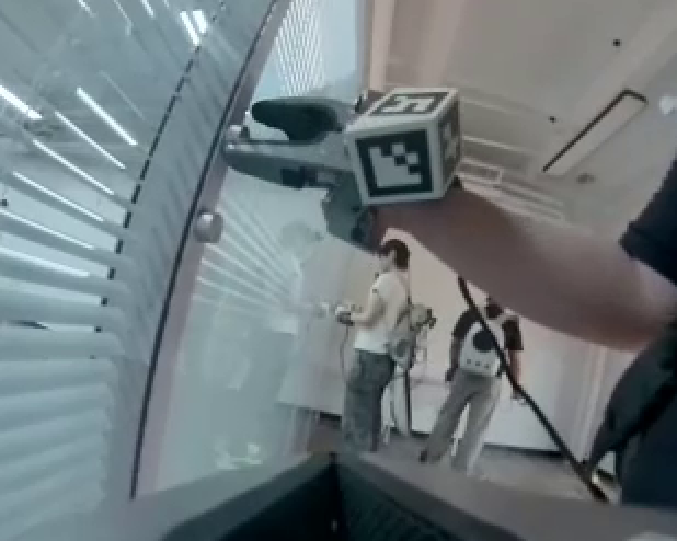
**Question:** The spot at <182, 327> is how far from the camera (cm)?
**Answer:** The depth is 28.6 cm.

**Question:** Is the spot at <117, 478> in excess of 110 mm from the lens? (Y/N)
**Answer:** Y

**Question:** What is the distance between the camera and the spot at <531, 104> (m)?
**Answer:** Roughly 2.690 m from the viewpoint.

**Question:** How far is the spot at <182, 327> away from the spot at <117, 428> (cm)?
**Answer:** It's about 10.7 cm.

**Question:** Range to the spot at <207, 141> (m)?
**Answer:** Roughly 0.298 m from the viewpoint.

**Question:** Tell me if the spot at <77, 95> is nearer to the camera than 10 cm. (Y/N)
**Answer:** N

